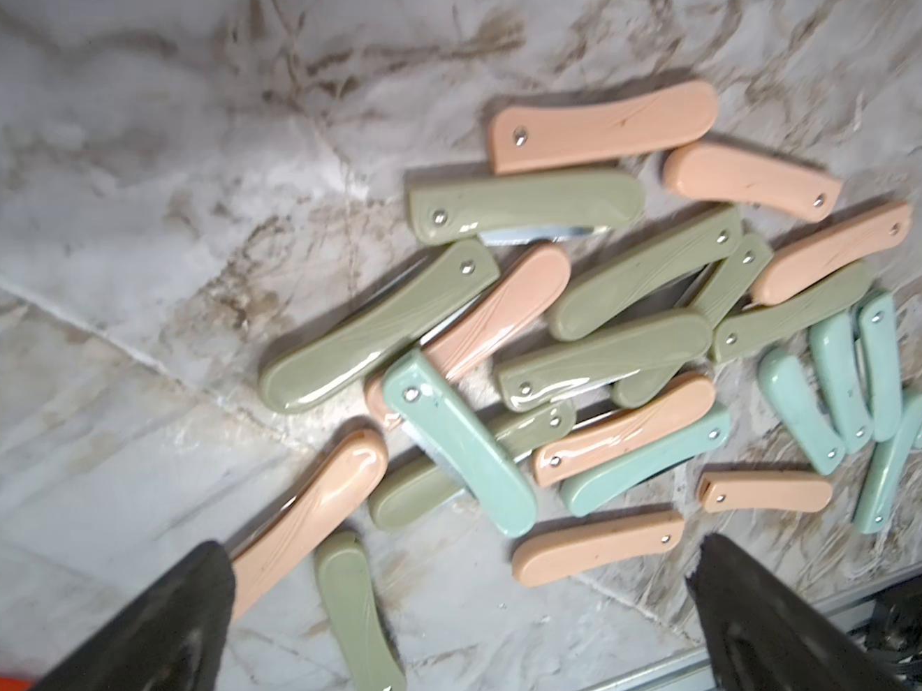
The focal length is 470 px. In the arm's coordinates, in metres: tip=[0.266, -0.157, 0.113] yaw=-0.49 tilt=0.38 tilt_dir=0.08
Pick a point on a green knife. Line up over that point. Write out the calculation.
Green knife: at (590, 489)
Going straight down, the gripper lands at: (390, 379)
Error right in the picture ~ 0.094 m
Error up in the picture ~ -0.071 m
Picture right, in the arm's axes = (cos(yaw), sin(yaw)) = (cos(-0.49), sin(-0.49)) = (0.882, -0.471)
Picture up, in the arm's axes = (-sin(yaw), cos(yaw)) = (0.471, 0.882)
Move = error right * picture right + error up * picture up = 0.094 * (0.882, -0.471) + (-0.071) * (0.471, 0.882) = (0.049, -0.107) m
New position = tip + move = (0.266, -0.157) + (0.049, -0.107) = (0.315, -0.264) m
Distance to move = sqrt(0.049**2 + (-0.107)**2) = 0.118 m
Lined up to begin with (within 0.02 m)? 0.118 >= 0.02, so no
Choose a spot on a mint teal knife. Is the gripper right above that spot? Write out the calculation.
Mint teal knife: at (441, 425)
Going straight down, the gripper lands at: (390, 379)
Error right in the picture ~ 0.019 m
Error up in the picture ~ -0.021 m
Picture right, in the arm's axes = (cos(yaw), sin(yaw)) = (cos(-0.49), sin(-0.49)) = (0.882, -0.471)
Picture up, in the arm's axes = (-sin(yaw), cos(yaw)) = (0.471, 0.882)
Move = error right * picture right + error up * picture up = 0.019 * (0.882, -0.471) + (-0.021) * (0.471, 0.882) = (0.007, -0.027) m
New position = tip + move = (0.266, -0.157) + (0.007, -0.027) = (0.273, -0.184) m
Distance to move = sqrt(0.007**2 + (-0.027)**2) = 0.028 m
Lined up (within 0.02 m)? 0.028 >= 0.02, so no
